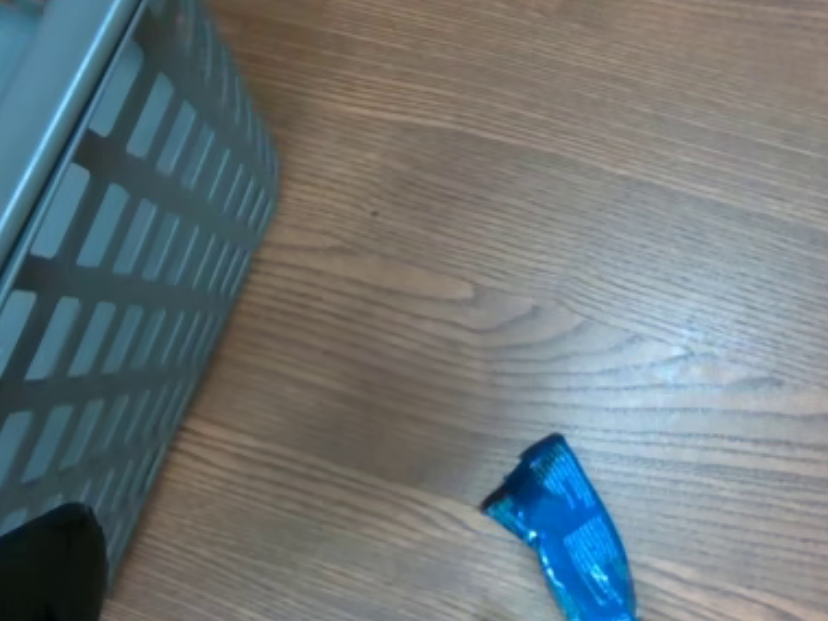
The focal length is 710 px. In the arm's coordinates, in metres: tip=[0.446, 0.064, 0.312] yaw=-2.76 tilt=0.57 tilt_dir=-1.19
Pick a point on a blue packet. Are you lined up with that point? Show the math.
Blue packet: at (545, 504)
Spot straight below the gripper: (460, 419)
Offset right in the image ~ 0.047 m
Offset up in the image ~ -0.044 m
Image right, in the arm's axes = (cos(yaw), sin(yaw)) = (cos(-2.76), sin(-2.76)) = (-0.928, -0.372)
Image up, in the arm's axes = (-sin(yaw), cos(yaw)) = (0.372, -0.928)
Move = offset right * image right + offset up * image up = 0.047 * (-0.928, -0.372) + (-0.044) * (0.372, -0.928) = (-0.060, 0.023) m
Goal = tip + move = (0.446, 0.064) + (-0.060, 0.023) = (0.386, 0.087) m
Length of the move = sqrt((-0.060)**2 + 0.023**2) = 0.064 m
Lined up (within 0.02 m)? 0.064 >= 0.02, so no
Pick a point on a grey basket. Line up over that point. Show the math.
Grey basket: at (22, 164)
Spot straight below the gripper: (460, 419)
Offset right in the image ~ -0.089 m
Offset up in the image ~ 0.065 m
Image right, in the arm's axes = (cos(yaw), sin(yaw)) = (cos(-2.76), sin(-2.76)) = (-0.928, -0.372)
Image up, in the arm's axes = (-sin(yaw), cos(yaw)) = (0.372, -0.928)
Move = offset right * image right + offset up * image up = -0.089 * (-0.928, -0.372) + 0.065 * (0.372, -0.928) = (0.107, -0.027) m
Goal = tip + move = (0.446, 0.064) + (0.107, -0.027) = (0.553, 0.037) m
Length of the move = sqrt(0.107**2 + (-0.027)**2) = 0.110 m
Already lined up (within 0.02 m)? 0.110 >= 0.02, so no
